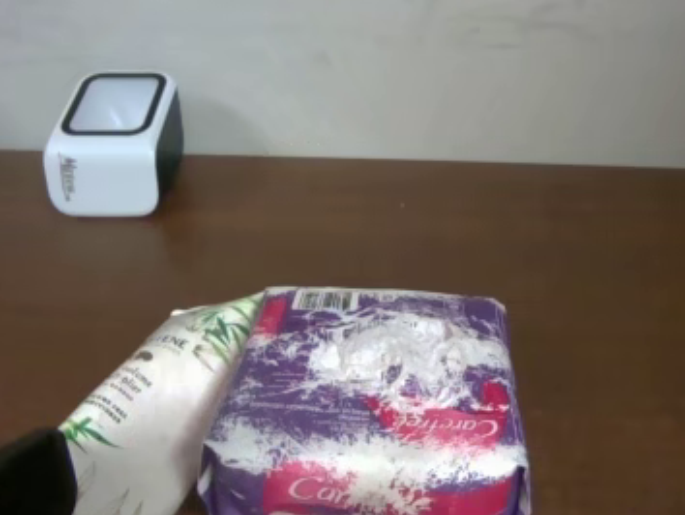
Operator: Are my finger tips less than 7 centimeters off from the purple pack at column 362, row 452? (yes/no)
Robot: no
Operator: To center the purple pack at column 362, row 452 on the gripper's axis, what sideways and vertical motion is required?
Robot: 0.8 centimeters left, then 10.5 centimeters down
